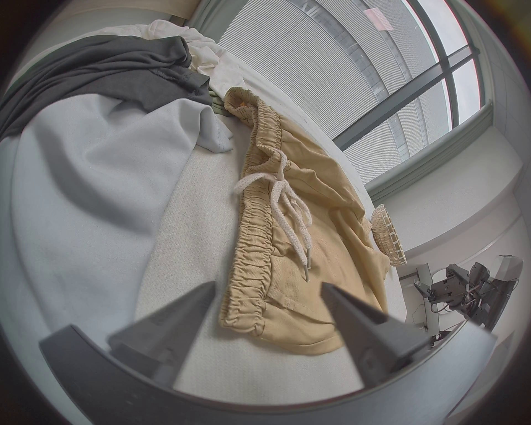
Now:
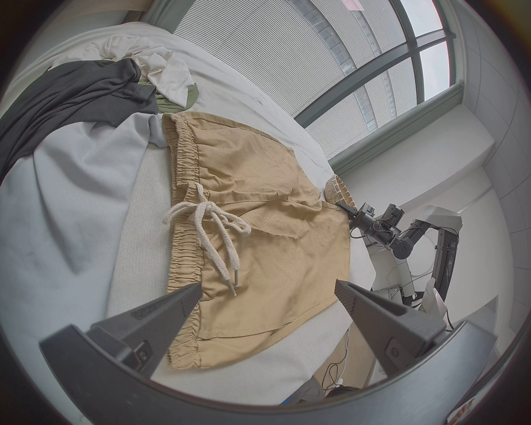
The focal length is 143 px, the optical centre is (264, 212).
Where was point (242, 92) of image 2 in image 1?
[288, 109]
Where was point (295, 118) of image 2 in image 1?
[333, 140]
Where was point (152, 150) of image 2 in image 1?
[200, 158]
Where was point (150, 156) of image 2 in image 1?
[197, 165]
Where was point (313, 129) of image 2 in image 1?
[348, 154]
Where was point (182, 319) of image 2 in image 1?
on the gripper
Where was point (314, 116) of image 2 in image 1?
[351, 141]
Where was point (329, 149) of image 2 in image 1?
[363, 175]
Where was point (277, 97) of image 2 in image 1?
[314, 120]
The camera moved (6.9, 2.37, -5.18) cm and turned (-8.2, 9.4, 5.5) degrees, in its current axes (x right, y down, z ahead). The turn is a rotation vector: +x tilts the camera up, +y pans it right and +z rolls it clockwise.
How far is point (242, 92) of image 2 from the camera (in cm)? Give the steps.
Same point in image 1: (288, 109)
Lens distortion: too large to triangulate
Depth ≈ 49.5 cm
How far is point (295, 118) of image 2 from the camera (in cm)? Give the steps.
Same point in image 1: (333, 140)
Lens distortion: too large to triangulate
Depth ≈ 130.9 cm
